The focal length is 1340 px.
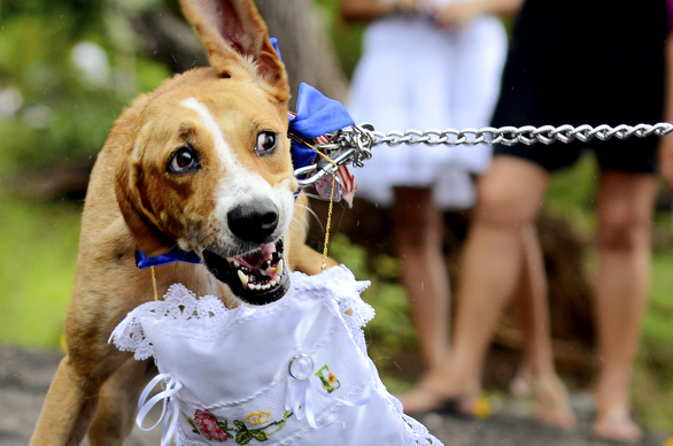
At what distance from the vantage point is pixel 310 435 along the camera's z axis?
247cm

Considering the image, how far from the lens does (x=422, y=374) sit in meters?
7.91

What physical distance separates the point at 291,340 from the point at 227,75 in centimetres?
64

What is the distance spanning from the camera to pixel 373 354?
2.69 metres

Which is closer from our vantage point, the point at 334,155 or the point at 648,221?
the point at 334,155

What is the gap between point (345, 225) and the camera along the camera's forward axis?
3.96 m

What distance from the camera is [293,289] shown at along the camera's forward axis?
8.05 ft

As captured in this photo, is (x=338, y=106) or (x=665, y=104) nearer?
(x=338, y=106)

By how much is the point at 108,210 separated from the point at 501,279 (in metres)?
3.08

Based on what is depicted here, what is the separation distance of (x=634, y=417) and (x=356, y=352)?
22.0 feet

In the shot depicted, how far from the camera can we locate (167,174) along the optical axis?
247cm

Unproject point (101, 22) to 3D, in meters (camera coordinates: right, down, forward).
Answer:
(-2.16, -1.84, 12.41)

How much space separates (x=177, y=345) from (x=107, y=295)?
14.5 inches

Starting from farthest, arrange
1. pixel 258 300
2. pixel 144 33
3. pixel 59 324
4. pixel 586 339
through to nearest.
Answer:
pixel 144 33
pixel 586 339
pixel 59 324
pixel 258 300

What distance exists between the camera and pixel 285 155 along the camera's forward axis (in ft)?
8.62

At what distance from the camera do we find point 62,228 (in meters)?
8.02

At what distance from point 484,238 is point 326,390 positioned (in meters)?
3.25

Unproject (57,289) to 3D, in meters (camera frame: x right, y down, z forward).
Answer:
(-1.62, 0.39, 7.85)

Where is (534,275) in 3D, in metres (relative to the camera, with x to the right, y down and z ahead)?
(0.94, 0.25, 6.32)

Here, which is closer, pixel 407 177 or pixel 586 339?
pixel 407 177

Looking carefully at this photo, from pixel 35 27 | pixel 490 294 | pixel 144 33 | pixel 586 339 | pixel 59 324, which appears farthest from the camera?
pixel 35 27

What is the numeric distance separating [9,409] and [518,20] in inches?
107

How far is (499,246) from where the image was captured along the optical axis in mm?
5655
